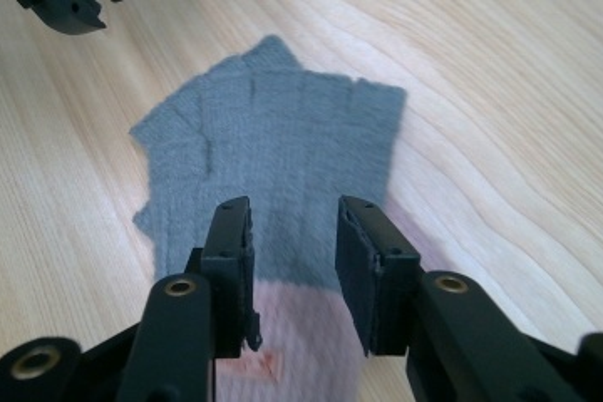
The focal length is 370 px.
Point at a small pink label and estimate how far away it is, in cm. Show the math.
Position in the image: (258, 364)
Edge pixels: (248, 350), (248, 377)
Size in pixels = 377 - 350 = 27 px
Real size ≈ 1.1 cm
Depth = focal length · real size / size in pixels = 370 · 1.1 / 27 = 15.1 cm
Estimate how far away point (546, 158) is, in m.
0.17
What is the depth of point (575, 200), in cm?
15.9
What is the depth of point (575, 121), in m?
0.17
